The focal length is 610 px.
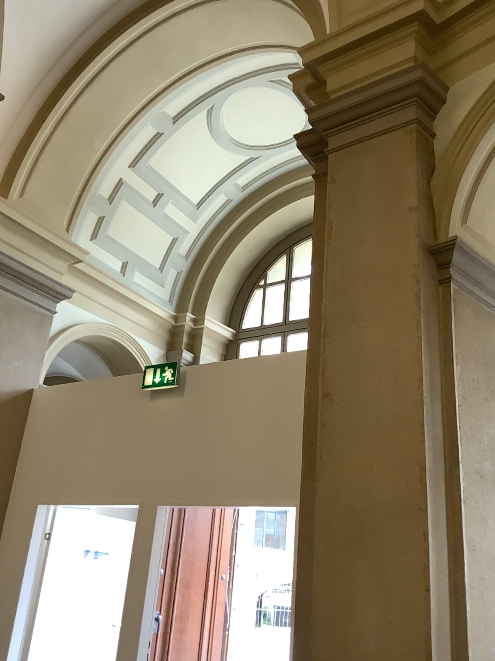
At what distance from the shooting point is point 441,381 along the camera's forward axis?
2876 mm

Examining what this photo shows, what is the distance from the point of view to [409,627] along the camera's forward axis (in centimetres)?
248

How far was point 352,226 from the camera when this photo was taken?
3404 millimetres

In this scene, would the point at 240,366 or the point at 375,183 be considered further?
the point at 240,366

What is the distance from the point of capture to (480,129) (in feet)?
10.8

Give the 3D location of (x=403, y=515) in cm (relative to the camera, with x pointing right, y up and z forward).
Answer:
(68, -81, 266)

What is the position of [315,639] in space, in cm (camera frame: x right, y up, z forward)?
(30, -138, 273)

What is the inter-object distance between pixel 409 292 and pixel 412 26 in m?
1.74

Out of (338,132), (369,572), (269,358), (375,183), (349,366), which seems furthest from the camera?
(269,358)

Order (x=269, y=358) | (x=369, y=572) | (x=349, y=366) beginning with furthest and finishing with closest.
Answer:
(x=269, y=358), (x=349, y=366), (x=369, y=572)

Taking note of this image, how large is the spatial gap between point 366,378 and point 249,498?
1658 mm

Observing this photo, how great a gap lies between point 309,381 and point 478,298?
1.00 meters

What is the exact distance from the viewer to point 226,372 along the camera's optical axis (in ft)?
15.8

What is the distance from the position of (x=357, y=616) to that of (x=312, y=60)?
10.7 feet

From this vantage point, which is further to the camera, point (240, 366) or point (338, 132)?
point (240, 366)

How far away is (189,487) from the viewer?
458 cm

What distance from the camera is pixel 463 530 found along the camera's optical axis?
2781mm

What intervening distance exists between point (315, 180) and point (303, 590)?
2.28 m

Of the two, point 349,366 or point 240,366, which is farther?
point 240,366

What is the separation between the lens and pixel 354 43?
3787mm

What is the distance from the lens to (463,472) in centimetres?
288

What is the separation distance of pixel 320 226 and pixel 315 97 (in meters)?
0.93

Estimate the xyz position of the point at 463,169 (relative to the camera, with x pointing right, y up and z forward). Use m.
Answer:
(1.18, 0.87, 3.32)
